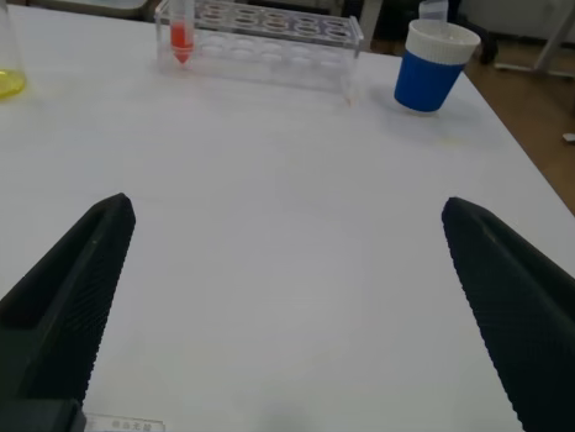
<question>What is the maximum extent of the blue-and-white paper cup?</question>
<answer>3.9in</answer>
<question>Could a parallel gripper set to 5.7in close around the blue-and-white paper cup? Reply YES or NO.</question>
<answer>YES</answer>
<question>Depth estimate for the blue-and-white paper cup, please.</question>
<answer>16.5in</answer>
